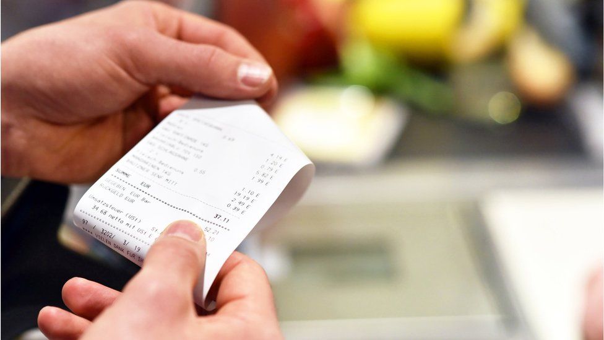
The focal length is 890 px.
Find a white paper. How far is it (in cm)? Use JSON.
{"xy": [198, 182], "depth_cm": 36.2}
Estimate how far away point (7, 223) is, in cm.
40.7
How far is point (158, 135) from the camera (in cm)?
39.1
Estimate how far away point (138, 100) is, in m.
0.46
